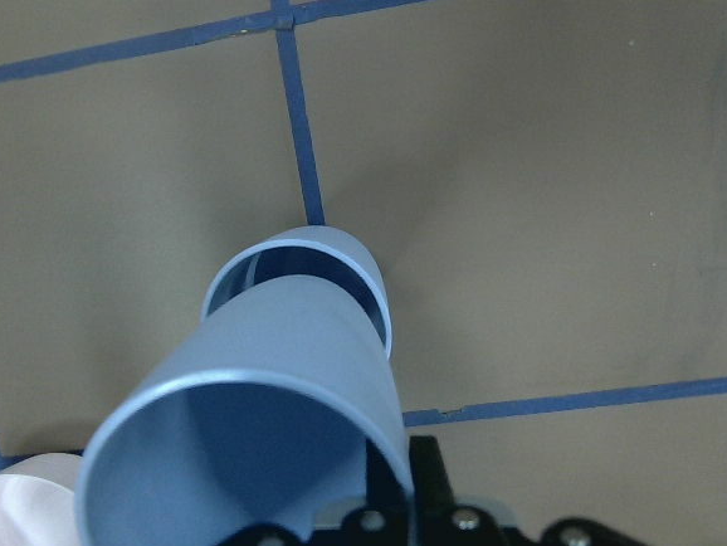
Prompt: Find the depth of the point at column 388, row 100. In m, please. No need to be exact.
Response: 0.31 m.

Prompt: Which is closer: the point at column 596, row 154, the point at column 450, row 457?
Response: The point at column 596, row 154.

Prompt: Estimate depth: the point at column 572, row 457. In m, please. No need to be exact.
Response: 0.35 m.

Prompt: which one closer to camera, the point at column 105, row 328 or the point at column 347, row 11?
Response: The point at column 347, row 11.

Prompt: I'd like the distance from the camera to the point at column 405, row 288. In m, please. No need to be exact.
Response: 0.33 m.

